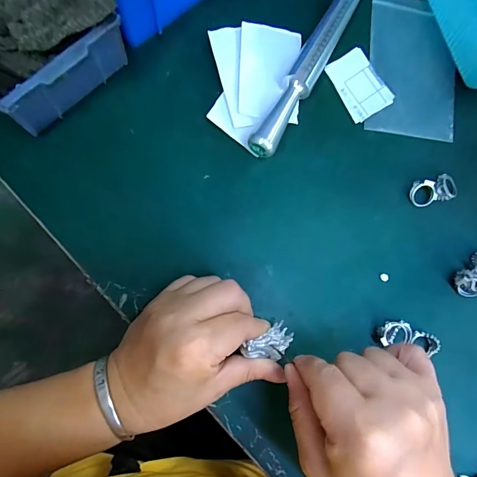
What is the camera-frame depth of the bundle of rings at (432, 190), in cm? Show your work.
Edge pixels: (408, 197), (455, 184)
Physical size across the line of sight ~ 4.1 cm
Size in the image = sqrt((455 - 408)**2 + (197 - 184)**2) = 49 px
Focal length ~ 360 px
Distance = focal length * physical size / size in the image = 360 * 4.1 / 49 = 30.1 cm
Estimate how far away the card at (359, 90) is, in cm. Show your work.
Edge pixels: (341, 57), (376, 113)
Physical size across the line of sight ~ 5.5 cm
Size in the image = sqrt((376 - 341)**2 + (113 - 57)**2) = 66 px
Distance = focal length * physical size / size in the image = 360 * 5.5 / 66 = 30.0 cm
